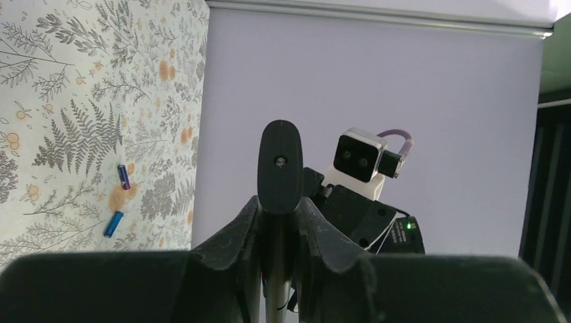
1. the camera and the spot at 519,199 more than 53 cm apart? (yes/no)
yes
